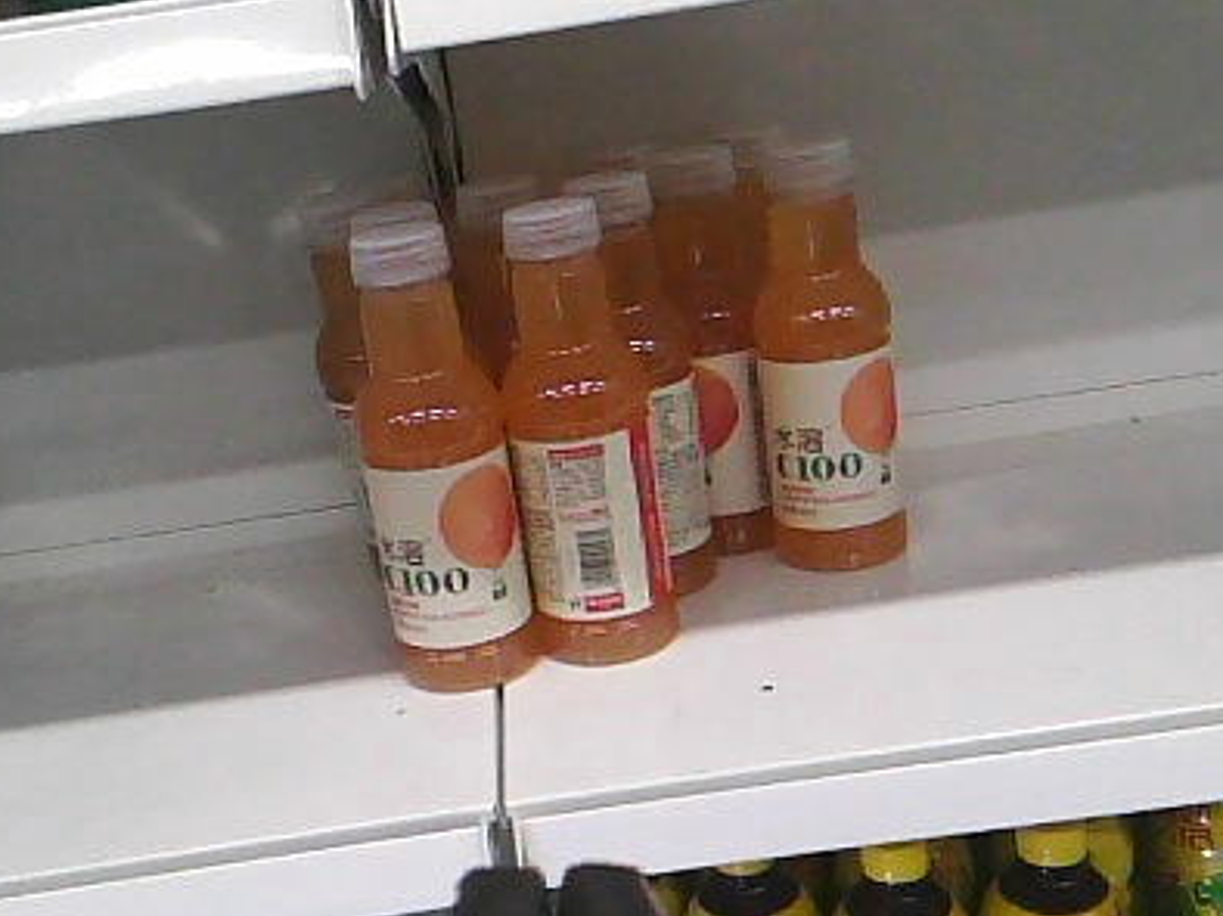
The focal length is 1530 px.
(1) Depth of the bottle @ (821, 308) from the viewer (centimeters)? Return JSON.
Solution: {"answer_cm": 69.3}
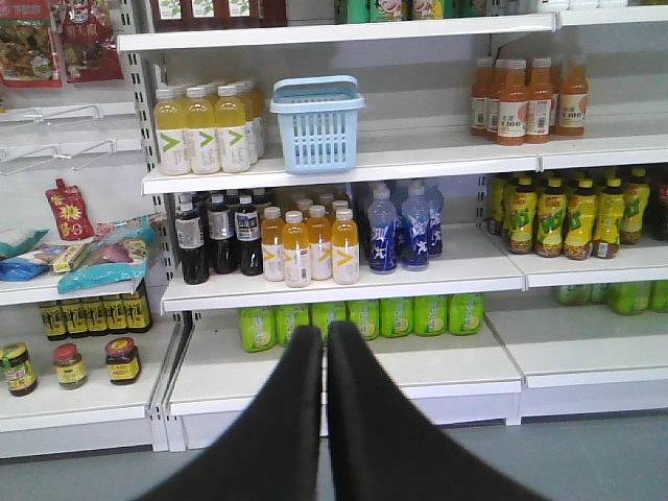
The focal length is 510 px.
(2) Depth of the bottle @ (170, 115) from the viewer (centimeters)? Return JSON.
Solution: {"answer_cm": 110.8}
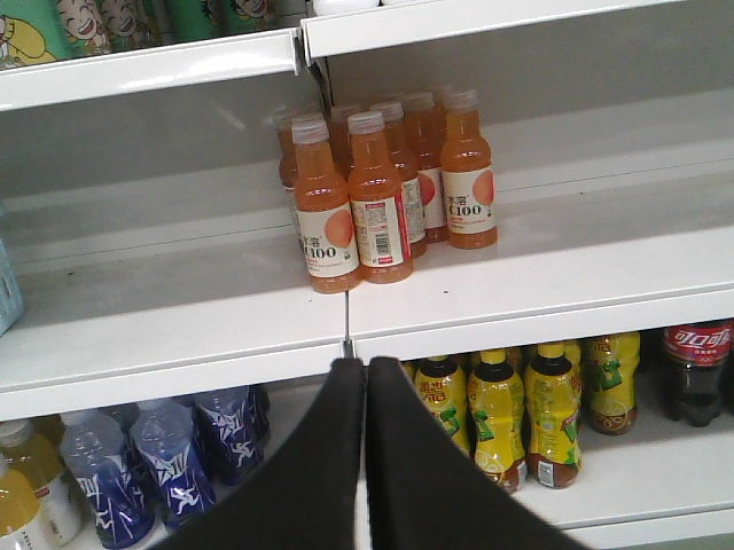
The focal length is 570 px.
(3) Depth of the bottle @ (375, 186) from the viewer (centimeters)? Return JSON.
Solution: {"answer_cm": 63.6}
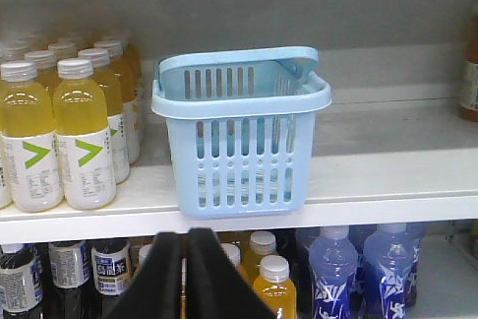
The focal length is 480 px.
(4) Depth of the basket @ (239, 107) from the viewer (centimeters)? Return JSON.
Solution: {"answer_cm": 50.0}
